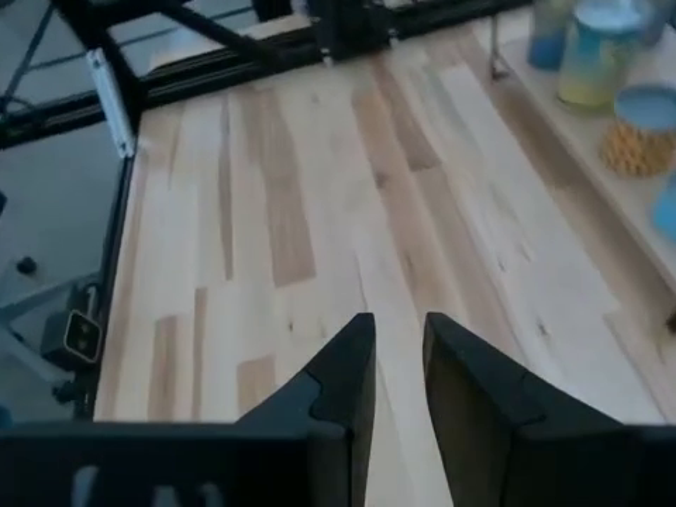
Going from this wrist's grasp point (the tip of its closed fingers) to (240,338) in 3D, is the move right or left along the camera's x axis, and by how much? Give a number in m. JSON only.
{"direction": "left", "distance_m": 0.114}

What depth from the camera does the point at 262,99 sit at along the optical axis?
2.342ft

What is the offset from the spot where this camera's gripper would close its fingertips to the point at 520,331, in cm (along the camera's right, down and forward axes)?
(14.8, 5.0, 29.1)

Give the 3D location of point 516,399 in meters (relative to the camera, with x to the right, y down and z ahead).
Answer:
(0.025, 0.021, 0.063)

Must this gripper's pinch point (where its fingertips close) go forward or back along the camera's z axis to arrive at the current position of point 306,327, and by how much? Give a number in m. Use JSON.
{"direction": "forward", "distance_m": 0.344}

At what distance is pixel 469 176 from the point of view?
523 mm

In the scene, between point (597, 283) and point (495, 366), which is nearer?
point (495, 366)

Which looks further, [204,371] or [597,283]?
[204,371]

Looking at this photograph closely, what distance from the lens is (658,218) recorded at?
37.6 centimetres

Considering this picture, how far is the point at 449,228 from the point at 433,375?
406 millimetres

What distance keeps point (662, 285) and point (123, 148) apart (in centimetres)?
71.8

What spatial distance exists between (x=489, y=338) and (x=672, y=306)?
0.161 metres

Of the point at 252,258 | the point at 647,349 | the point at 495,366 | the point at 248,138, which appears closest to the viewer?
the point at 495,366

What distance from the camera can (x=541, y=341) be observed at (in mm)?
390

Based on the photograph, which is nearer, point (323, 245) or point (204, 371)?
point (204, 371)

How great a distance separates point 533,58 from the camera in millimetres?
537

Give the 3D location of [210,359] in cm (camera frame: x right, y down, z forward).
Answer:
(-12.6, 10.6, 45.5)

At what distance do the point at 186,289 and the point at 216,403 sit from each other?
14.5cm

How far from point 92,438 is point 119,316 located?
0.533m

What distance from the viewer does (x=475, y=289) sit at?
1.425 ft

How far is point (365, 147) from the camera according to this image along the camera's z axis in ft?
1.946

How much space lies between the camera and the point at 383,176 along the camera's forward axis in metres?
0.554

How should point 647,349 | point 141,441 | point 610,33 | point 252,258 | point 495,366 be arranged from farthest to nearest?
point 252,258, point 610,33, point 647,349, point 495,366, point 141,441

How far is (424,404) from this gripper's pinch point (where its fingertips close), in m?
0.299

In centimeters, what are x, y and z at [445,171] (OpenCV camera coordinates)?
(12.9, -9.8, 53.8)

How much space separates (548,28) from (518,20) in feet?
0.755

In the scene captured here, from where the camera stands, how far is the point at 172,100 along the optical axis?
76.8 cm
